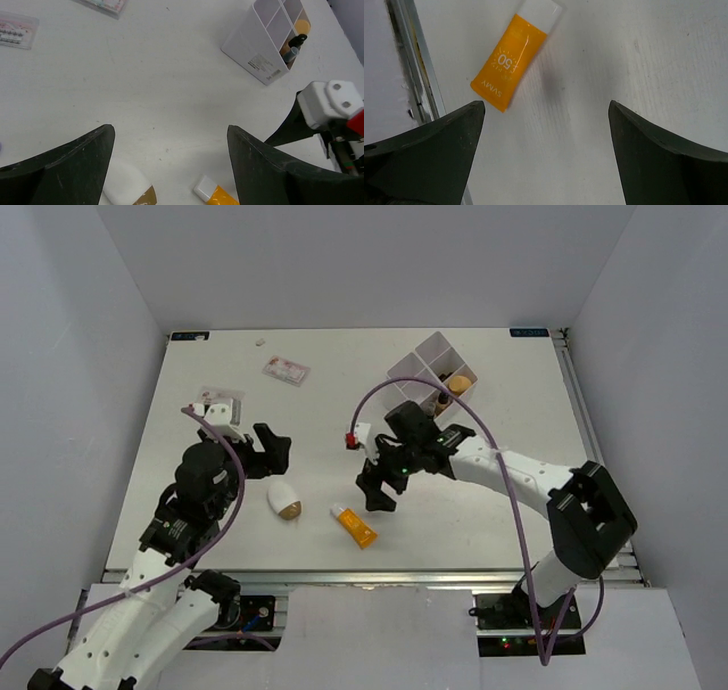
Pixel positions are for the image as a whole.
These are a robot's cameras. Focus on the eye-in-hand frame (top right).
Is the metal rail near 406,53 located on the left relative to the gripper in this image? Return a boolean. True
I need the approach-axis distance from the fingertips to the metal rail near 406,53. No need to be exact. 11 cm forward.
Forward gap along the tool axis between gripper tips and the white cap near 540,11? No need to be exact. 9 cm in the pointing direction.
